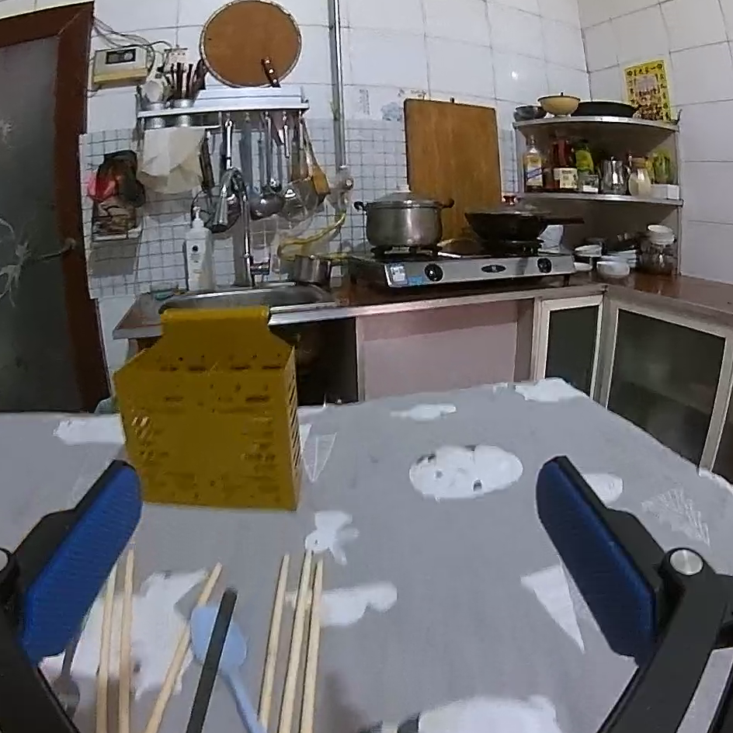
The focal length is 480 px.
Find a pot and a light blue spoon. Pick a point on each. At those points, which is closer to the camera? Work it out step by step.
Pot: at (397, 218), depth ≈ 141.4 cm
Light blue spoon: at (203, 618), depth ≈ 25.8 cm
Comparison: 25.8 < 141.4
Answer: light blue spoon
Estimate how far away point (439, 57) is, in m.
1.727
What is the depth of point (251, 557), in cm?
33.0
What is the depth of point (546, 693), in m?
0.184
